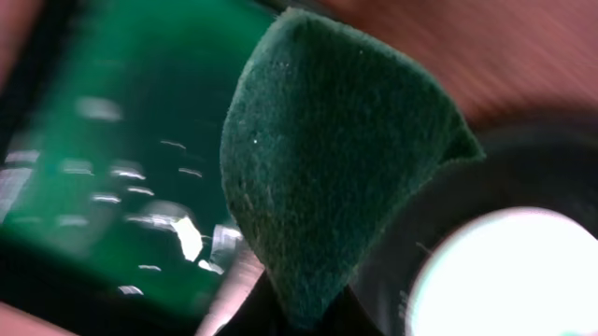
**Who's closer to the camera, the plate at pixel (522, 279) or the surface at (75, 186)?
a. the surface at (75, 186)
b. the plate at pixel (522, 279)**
a

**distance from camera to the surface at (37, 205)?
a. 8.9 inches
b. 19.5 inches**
a

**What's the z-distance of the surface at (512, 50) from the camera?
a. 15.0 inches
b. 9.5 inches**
b

